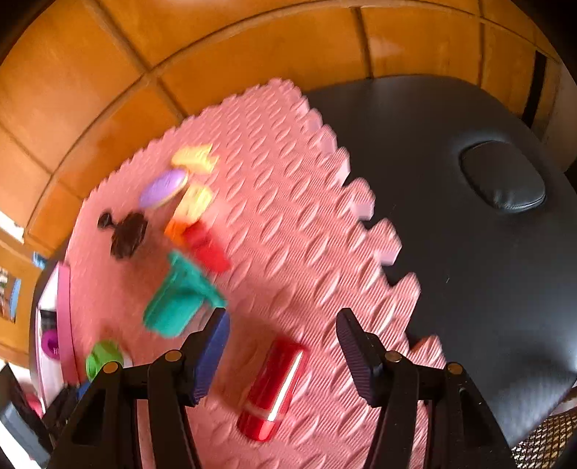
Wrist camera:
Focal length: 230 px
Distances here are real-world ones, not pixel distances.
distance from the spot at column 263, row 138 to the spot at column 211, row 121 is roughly 14 cm
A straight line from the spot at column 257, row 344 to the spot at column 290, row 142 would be 20 cm long.
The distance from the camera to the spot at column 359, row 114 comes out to 26 cm.
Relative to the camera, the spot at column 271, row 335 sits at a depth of 14 cm.
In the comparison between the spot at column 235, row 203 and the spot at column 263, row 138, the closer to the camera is the spot at column 235, row 203.
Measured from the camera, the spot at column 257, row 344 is 14 cm away.
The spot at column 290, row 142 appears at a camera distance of 24 cm.
